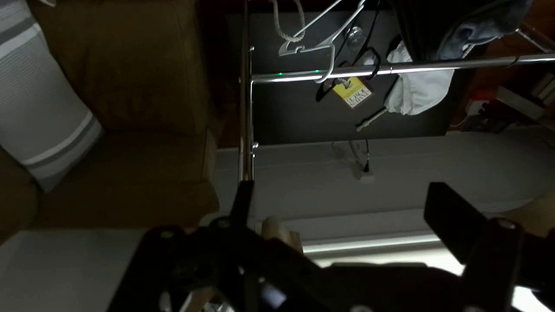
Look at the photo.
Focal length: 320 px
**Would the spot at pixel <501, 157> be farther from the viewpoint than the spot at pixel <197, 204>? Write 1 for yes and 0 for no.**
1

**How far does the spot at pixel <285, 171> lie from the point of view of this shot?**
1.81 meters.

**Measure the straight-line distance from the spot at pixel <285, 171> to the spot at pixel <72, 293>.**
1.15 meters.

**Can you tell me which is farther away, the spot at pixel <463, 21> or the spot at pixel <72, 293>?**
The spot at pixel <72, 293>.

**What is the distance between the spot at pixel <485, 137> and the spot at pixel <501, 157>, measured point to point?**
0.20 meters.

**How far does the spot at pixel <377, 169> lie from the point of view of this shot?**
1.82 meters.

